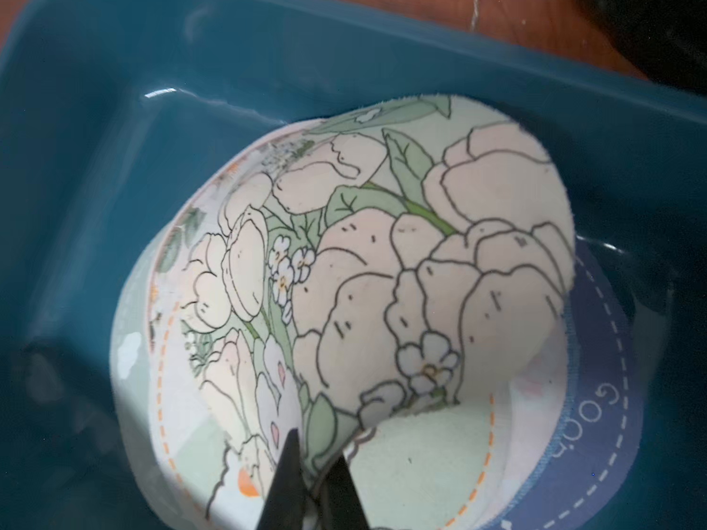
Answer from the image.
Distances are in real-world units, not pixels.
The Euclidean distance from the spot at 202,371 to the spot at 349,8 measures 16.0 cm.
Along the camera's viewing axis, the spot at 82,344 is 18.7 cm out.
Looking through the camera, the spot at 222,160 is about 19.3 cm away.
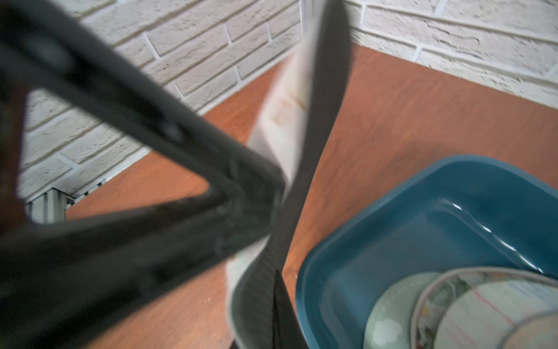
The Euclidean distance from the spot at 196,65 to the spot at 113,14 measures 15.6 cm.
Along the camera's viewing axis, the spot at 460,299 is 18.1 cm out.
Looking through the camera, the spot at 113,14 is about 33.0 cm away.
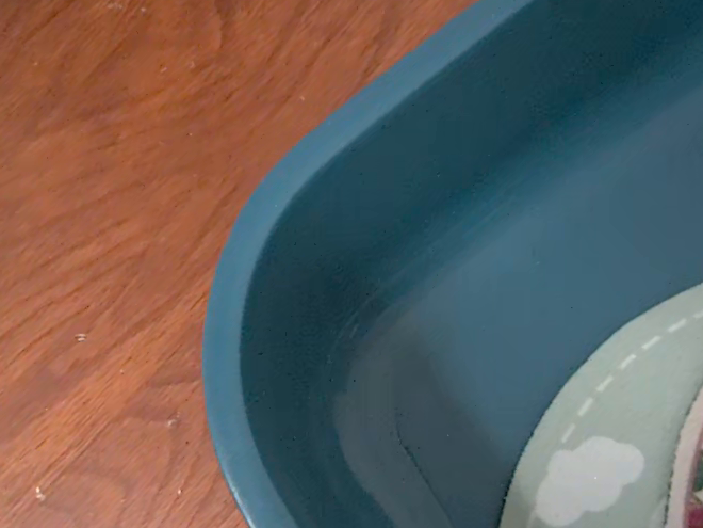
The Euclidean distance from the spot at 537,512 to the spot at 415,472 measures 3.2 cm.
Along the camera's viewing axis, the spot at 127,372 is 20.0 cm out.
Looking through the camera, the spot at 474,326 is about 19.6 cm away.
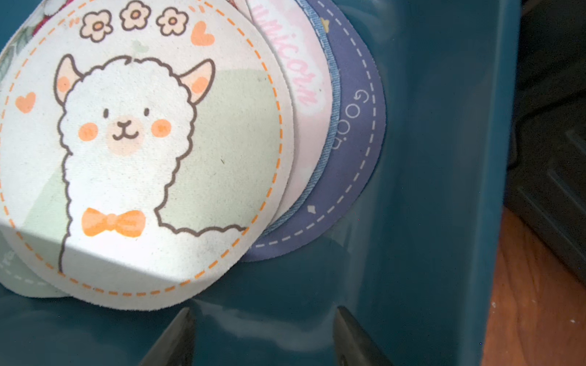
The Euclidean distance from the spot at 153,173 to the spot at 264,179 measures 6.0 cm.
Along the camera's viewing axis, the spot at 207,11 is 13.5 cm out.
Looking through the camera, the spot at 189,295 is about 11.9 cm away.
